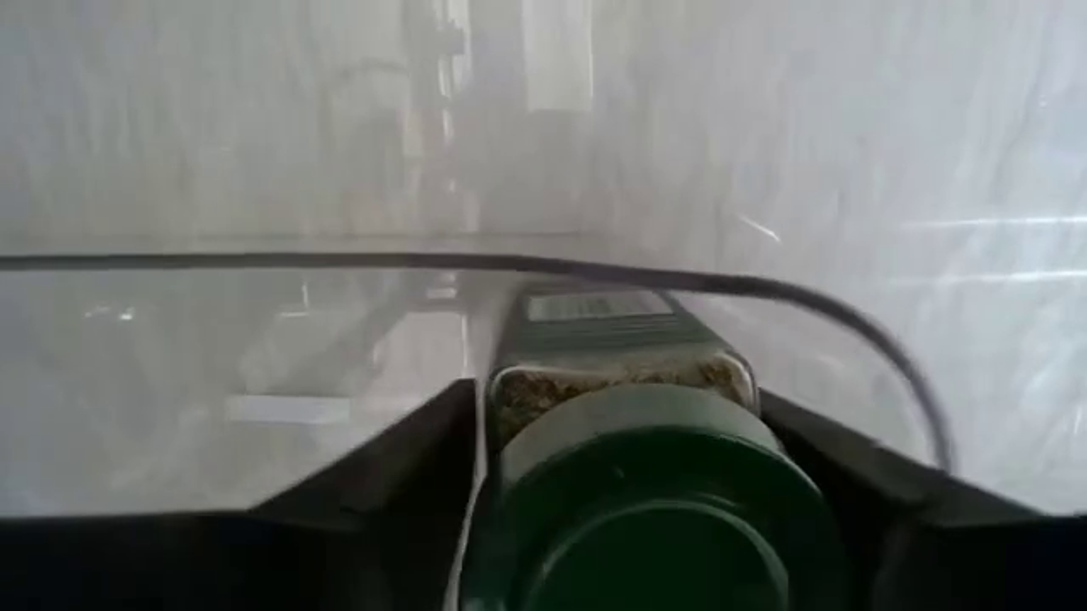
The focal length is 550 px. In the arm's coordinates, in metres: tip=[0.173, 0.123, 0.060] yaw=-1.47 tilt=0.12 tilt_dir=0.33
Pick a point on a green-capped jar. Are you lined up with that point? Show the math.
Green-capped jar: pixel (637, 450)
Going straight down, the gripper lands at: (605, 401)
Error right in the image ≈ 0.000 m
Error up in the image ≈ 0.012 m (as if seen from straight overhead; perspective puts the point's pixel below the landing spot)
Image right, in the arm's axes = (cos(yaw), sin(yaw)) = (cos(-1.47), sin(-1.47)) = (0.101, -0.995)
Image up, in the arm's axes = (-sin(yaw), cos(yaw)) = (0.995, 0.101)
Move = error right × image right + error up × image up = 0.000 × (0.101, -0.995) + 0.012 × (0.995, 0.101) = (0.012, 0.001) m
Goal = tip + move = (0.173, 0.123) + (0.012, 0.001) = (0.185, 0.124) m
Distance to move = √(0.012² + 0.001²) = 0.012 m
Lined up (within 0.02 m)? 0.012 < 0.02, so yes
